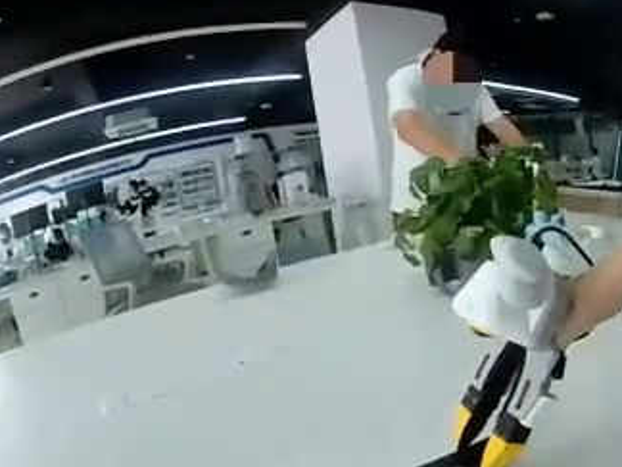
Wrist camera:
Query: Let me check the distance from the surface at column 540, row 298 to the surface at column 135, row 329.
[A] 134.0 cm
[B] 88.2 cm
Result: [B]
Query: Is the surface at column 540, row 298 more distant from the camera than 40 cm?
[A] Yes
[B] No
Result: [B]
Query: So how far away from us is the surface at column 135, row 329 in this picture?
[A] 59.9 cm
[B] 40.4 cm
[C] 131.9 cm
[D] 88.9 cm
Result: [D]
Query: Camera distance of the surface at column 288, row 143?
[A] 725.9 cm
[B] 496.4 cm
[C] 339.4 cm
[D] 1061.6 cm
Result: [B]
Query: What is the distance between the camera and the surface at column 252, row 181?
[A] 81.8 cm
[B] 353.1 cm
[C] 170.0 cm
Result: [B]
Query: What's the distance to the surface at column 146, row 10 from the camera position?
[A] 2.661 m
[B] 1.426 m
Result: [A]
